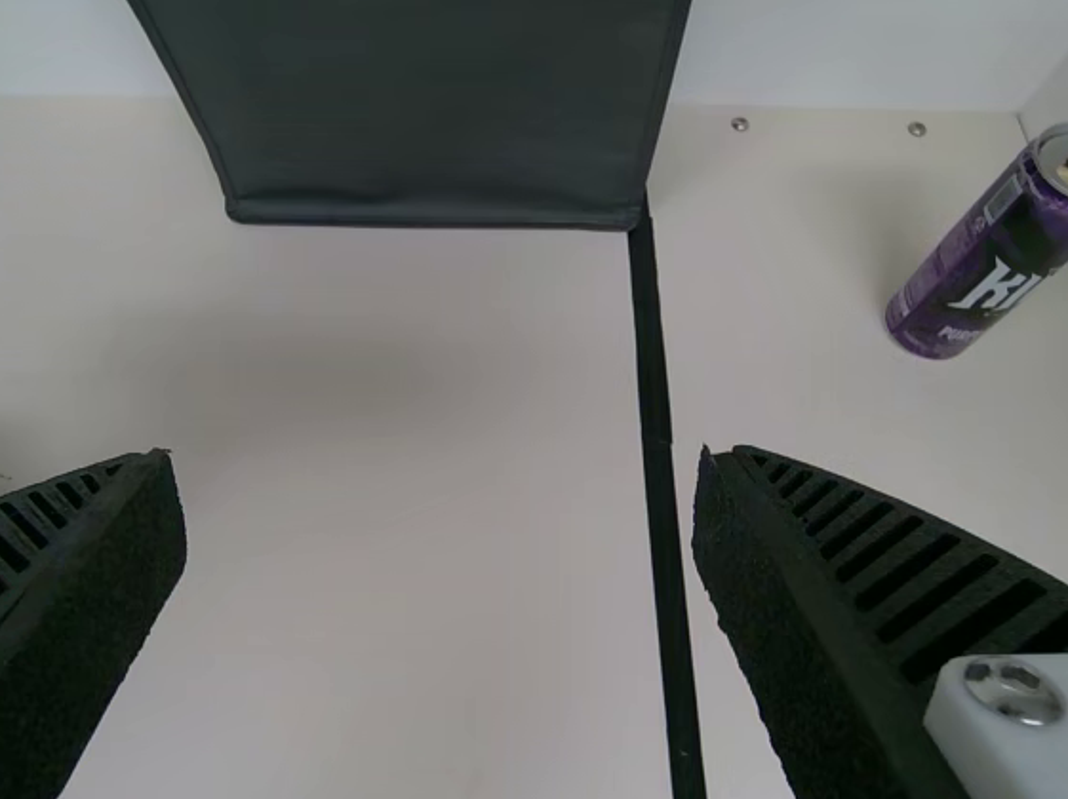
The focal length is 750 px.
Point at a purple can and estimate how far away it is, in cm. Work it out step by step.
Pixel: (1034, 217)
Opposite edges: (971, 208), (1042, 279)
Apparent size = √((1042 - 971)² + (279 - 208)²) = 100 px
True size ≈ 5.4 cm
Depth = focal length × true size / apparent size = 750 × 5.4 / 100 = 40.5 cm
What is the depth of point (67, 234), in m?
0.533
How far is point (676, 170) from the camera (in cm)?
56.4
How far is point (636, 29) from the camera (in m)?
0.400
